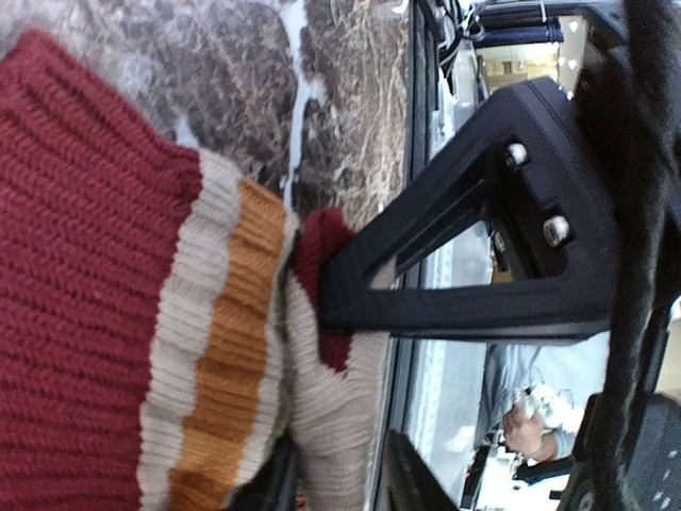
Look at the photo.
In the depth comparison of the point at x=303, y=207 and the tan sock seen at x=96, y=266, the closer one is the tan sock seen at x=96, y=266.
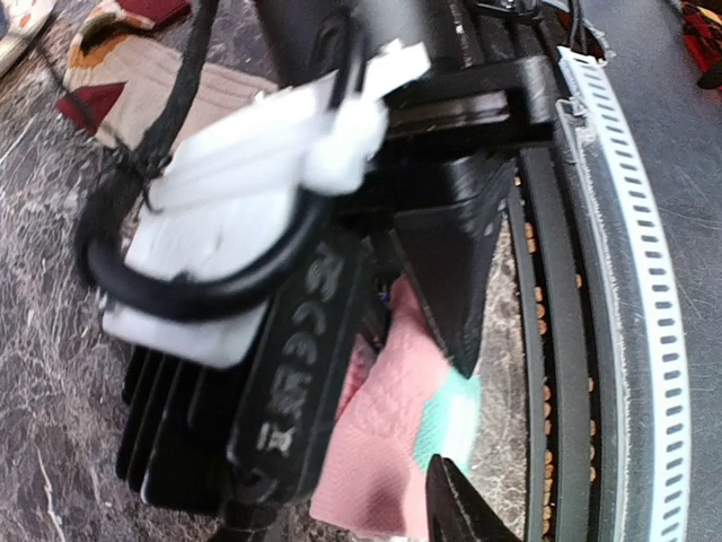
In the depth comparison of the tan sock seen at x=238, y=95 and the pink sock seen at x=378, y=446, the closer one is the pink sock.
